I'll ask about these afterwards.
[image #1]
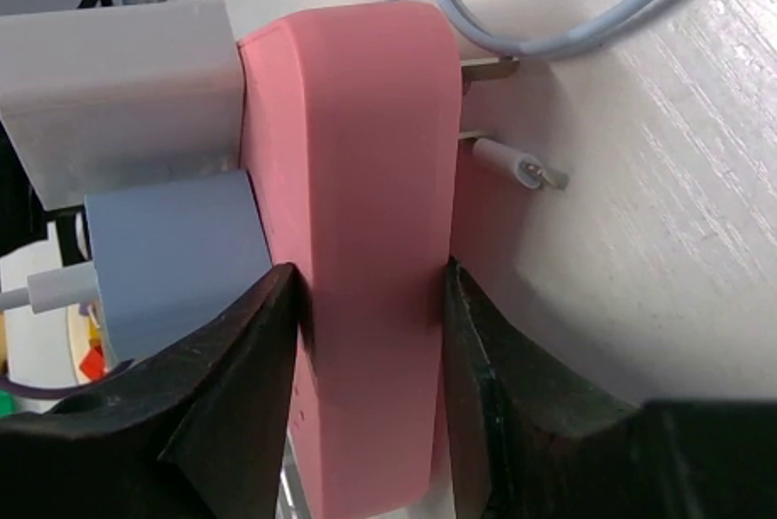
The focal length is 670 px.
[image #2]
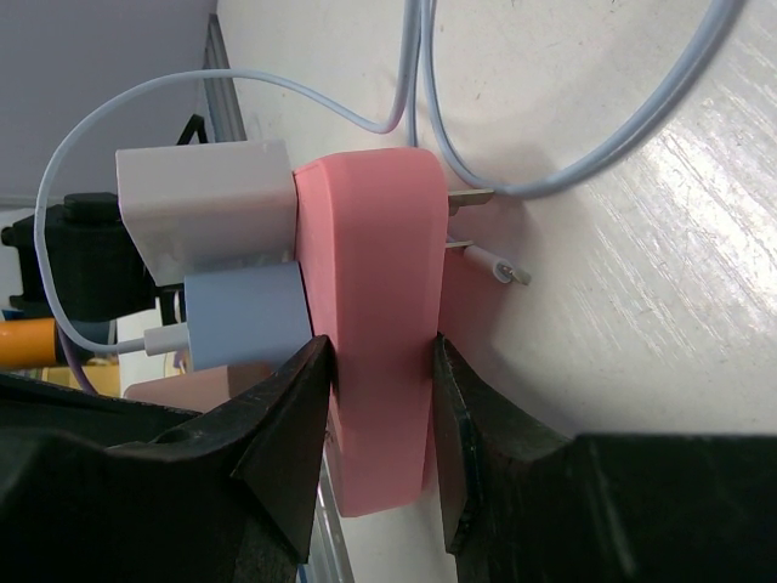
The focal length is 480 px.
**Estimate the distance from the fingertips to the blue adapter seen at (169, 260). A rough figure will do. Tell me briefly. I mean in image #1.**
Estimated at 56 mm.

